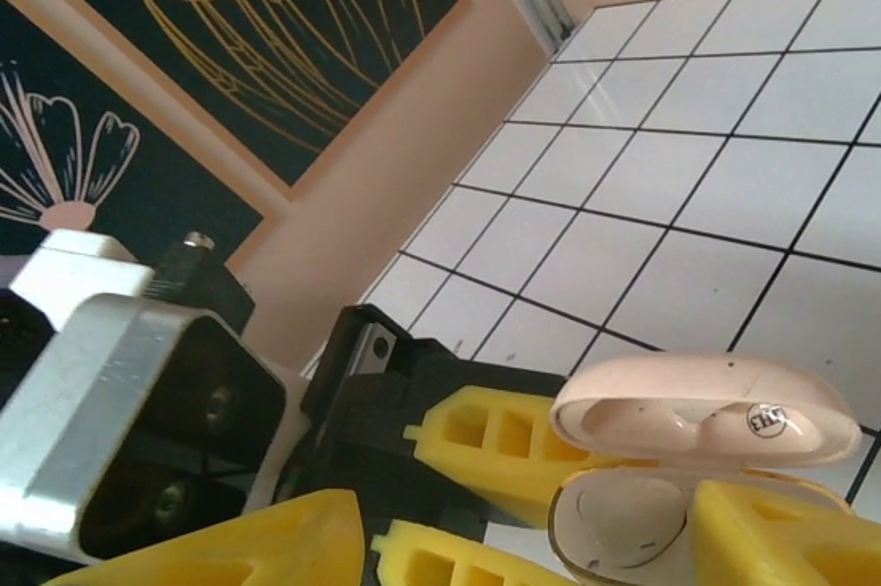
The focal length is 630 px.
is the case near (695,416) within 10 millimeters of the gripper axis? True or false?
False.
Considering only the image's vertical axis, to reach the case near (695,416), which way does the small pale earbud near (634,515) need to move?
Up.
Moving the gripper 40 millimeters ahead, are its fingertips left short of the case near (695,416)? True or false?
False.
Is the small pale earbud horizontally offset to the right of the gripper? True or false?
True.
